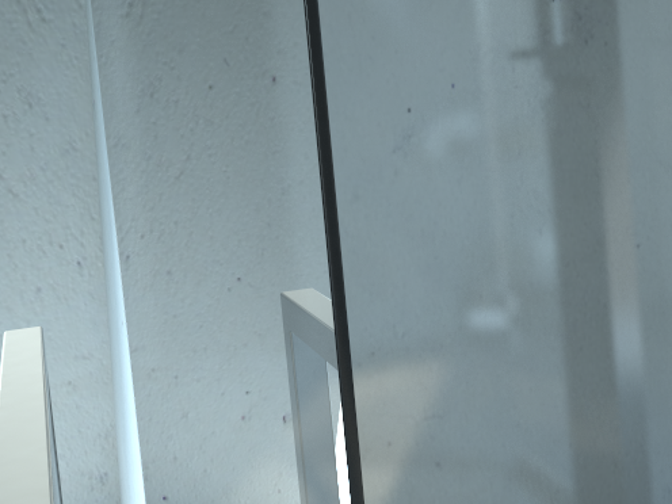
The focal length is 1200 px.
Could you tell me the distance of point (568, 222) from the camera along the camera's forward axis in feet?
5.78

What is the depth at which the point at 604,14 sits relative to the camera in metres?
1.74

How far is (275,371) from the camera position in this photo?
21.4 inches

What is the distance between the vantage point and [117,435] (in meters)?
2.30

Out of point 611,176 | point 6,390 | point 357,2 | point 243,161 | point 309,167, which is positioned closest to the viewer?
point 309,167

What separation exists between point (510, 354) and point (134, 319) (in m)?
0.59

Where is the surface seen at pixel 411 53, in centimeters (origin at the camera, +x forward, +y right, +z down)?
(168, 11, -28)

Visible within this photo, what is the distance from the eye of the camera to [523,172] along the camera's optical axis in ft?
5.70

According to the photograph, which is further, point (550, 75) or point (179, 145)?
point (550, 75)

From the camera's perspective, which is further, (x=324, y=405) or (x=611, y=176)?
(x=611, y=176)

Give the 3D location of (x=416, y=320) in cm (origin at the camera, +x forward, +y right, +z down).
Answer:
(172, 12, 10)

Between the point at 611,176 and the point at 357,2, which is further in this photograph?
the point at 611,176

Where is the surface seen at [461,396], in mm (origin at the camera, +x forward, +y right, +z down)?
(1752, 183, 209)

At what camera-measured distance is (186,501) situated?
41.6 inches

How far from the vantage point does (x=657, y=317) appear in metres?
1.82

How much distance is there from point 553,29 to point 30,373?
1.10 m

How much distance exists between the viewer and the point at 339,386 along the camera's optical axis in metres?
0.42

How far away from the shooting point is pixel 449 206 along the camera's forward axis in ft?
5.63

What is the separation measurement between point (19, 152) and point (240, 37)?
1.39 meters

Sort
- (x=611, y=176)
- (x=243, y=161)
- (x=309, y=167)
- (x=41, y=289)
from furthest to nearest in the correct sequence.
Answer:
(x=41, y=289)
(x=611, y=176)
(x=243, y=161)
(x=309, y=167)

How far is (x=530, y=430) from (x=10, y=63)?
36.1 inches

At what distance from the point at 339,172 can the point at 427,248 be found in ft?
0.56

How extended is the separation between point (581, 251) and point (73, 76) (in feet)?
2.58
